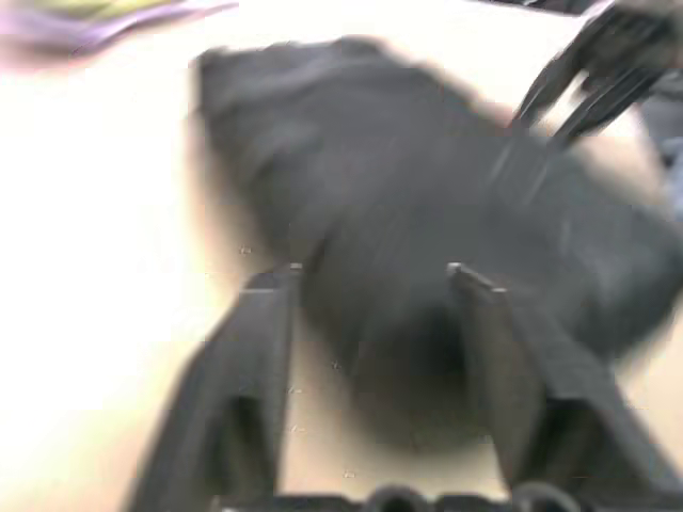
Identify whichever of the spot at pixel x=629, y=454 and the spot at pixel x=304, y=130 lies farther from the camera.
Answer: spot at pixel x=304, y=130
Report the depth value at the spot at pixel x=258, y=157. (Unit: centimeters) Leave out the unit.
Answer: 20.3
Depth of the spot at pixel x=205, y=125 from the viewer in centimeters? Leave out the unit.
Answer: 23.9
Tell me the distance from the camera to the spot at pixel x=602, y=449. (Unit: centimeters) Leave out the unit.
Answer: 7.1
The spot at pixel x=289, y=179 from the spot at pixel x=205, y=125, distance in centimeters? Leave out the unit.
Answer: 8.6
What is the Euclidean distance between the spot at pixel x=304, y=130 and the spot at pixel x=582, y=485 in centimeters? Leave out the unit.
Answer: 18.2
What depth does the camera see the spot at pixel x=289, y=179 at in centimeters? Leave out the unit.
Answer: 18.7
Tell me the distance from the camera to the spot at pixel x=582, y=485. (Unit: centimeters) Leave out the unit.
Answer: 7.5
